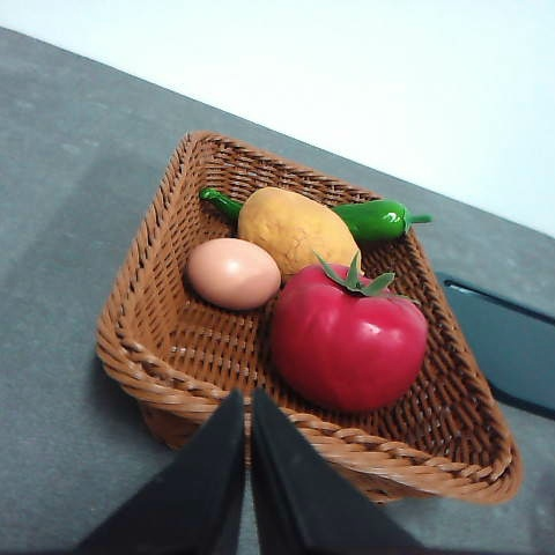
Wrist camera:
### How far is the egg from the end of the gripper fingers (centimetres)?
About 18.7 centimeters

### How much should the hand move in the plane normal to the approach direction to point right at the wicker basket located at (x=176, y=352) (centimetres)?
4.0 centimeters to the left and 6.7 centimeters down

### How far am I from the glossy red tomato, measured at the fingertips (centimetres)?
About 13.7 centimeters

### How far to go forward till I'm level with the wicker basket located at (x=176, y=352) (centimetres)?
About 14.8 centimeters

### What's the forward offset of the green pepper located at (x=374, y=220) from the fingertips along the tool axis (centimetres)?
About 28.4 centimeters

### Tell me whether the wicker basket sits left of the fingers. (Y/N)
Y

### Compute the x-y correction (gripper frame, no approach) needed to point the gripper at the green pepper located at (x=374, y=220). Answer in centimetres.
9.5 centimeters to the right and 2.7 centimeters down

